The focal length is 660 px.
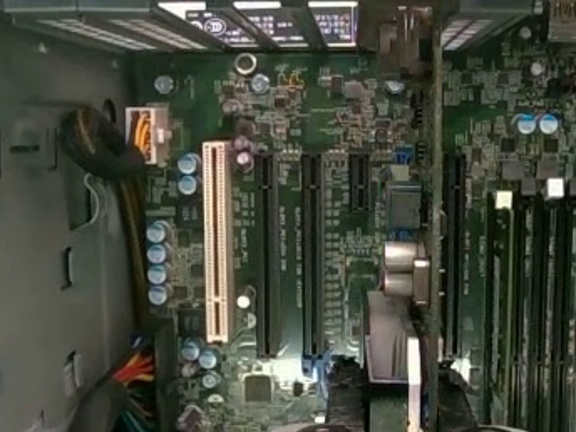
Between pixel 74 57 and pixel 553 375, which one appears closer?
pixel 74 57

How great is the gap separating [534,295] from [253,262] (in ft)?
0.409

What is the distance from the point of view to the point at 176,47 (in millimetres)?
270

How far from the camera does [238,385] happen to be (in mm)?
304

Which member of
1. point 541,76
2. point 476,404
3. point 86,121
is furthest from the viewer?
point 476,404

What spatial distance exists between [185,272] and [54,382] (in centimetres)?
7.8

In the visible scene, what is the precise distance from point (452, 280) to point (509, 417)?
69 millimetres

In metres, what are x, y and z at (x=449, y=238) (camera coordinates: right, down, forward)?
(0.071, 0.010, 0.284)

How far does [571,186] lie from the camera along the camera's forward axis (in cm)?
25.9

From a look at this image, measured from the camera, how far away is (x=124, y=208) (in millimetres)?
290

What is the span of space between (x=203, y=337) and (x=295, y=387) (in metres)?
0.047

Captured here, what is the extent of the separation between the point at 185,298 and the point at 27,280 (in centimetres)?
9.2

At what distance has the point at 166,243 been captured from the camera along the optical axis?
0.297 meters

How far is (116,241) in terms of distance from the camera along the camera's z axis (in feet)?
0.946

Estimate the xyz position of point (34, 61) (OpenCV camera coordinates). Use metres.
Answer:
(-0.080, -0.049, 0.216)

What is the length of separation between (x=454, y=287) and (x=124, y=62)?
0.565ft

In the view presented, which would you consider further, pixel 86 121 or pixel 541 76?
pixel 541 76

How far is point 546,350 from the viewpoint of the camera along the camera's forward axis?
286mm

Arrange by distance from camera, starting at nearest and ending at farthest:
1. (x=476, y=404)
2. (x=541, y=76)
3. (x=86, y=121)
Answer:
(x=86, y=121) → (x=541, y=76) → (x=476, y=404)

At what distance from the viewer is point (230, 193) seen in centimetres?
29.0

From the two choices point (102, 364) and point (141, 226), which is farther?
point (141, 226)

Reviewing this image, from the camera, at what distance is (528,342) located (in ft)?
0.941

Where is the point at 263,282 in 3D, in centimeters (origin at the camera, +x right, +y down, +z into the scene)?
(-1.0, 2.9, 29.3)
